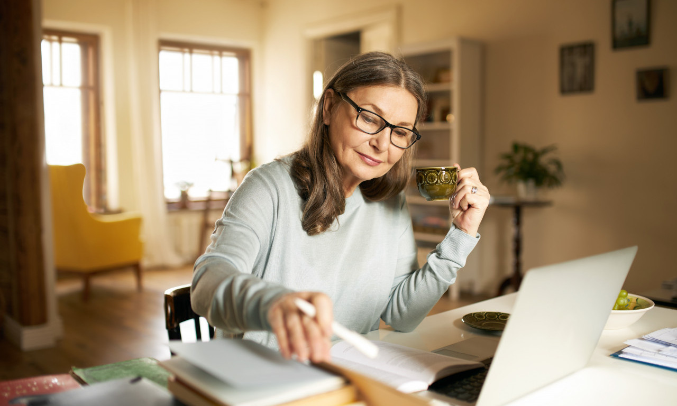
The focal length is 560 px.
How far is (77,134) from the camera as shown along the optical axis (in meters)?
5.36

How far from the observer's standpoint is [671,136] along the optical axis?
11.3 feet

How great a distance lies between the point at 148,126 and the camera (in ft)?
18.2

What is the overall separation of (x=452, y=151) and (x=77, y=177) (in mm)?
2820

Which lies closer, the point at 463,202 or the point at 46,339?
the point at 463,202

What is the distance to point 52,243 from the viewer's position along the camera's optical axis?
324 centimetres

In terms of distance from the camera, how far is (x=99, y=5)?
17.3ft

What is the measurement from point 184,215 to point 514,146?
3.60 m

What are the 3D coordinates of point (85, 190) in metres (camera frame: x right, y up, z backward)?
(-2.47, 0.13, -5.43)

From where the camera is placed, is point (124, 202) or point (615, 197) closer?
point (615, 197)

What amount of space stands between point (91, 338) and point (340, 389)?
124 inches

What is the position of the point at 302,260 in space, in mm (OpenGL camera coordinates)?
(-83, -133, -1271)

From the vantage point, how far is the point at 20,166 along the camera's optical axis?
3.09 m

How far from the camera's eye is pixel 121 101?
548 centimetres

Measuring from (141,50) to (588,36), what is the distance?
405 centimetres

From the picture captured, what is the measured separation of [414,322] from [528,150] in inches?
111

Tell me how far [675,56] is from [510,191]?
1433 millimetres

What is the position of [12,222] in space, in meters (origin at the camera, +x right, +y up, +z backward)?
(-1.86, -0.11, -3.17)

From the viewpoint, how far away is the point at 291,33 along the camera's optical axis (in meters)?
6.07

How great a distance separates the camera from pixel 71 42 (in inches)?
208

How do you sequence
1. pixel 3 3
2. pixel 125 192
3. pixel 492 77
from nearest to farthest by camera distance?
pixel 3 3 → pixel 492 77 → pixel 125 192

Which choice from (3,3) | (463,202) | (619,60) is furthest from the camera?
(619,60)
